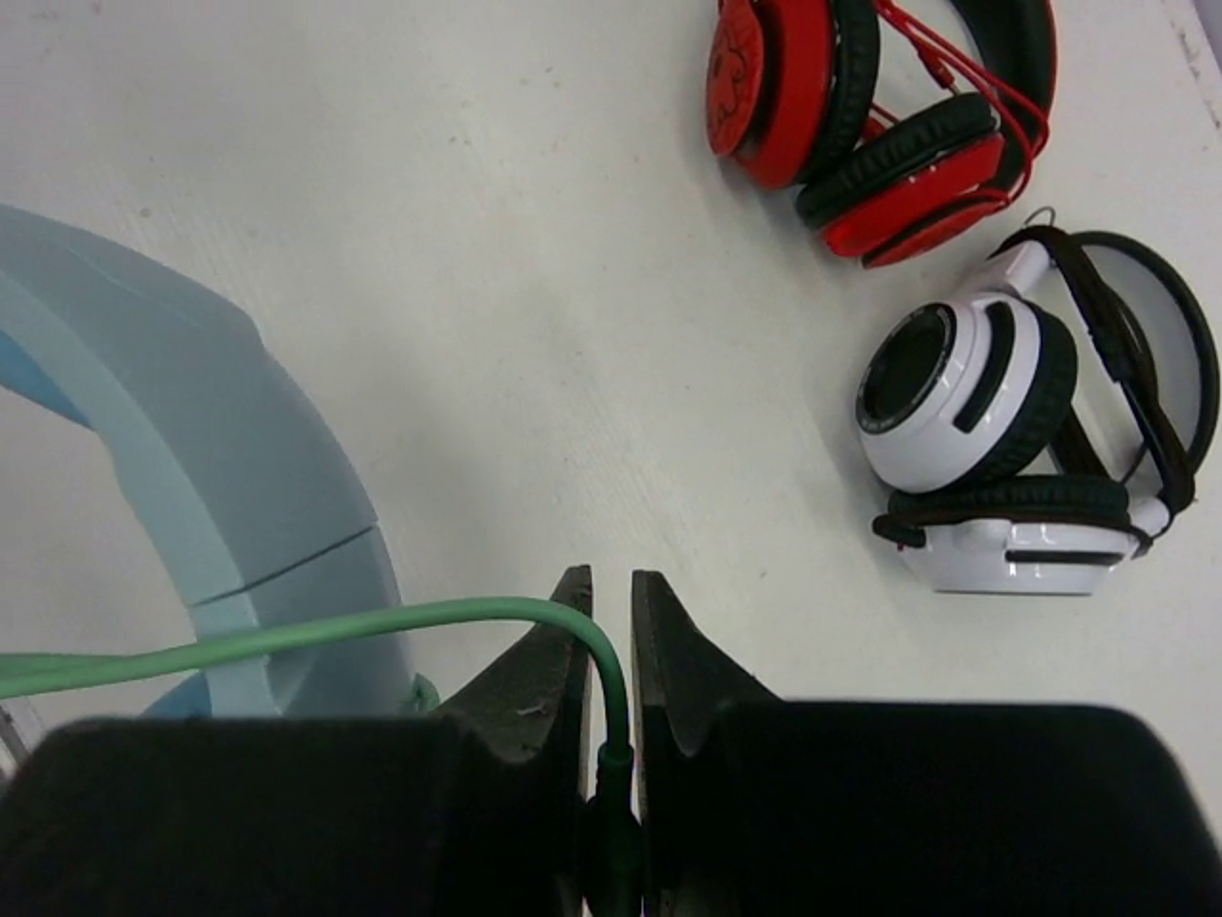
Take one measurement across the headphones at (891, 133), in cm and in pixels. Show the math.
Actual size ≈ 16.3 cm
Opposite edges: (707, 133), (1045, 133)
Size in the image = 1045 − 707 = 338 px
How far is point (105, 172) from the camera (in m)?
0.33
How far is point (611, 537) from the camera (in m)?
0.37
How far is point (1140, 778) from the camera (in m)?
0.03
